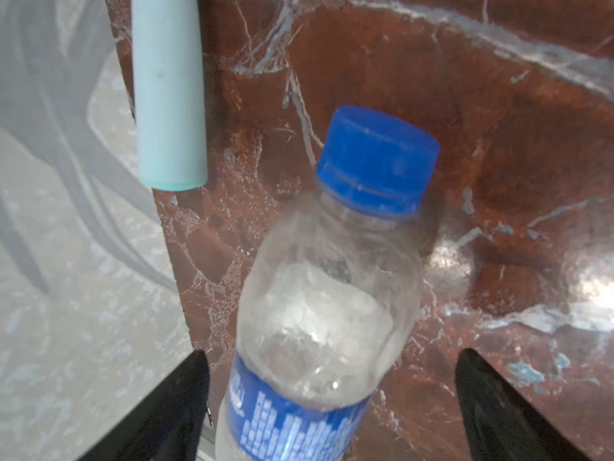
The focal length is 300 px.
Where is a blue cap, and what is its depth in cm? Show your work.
Pixel: (380, 154)
Edge pixels: (324, 146), (429, 181)
Apparent span = √((429 - 324)² + (181 - 146)²) = 111 px
True span ≈ 2.8 cm
Distance = focal length · true span / apparent span = 300 · 2.8 / 111 = 7.6 cm
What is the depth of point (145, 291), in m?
0.265
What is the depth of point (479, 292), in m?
0.106
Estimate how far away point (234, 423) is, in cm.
10.4
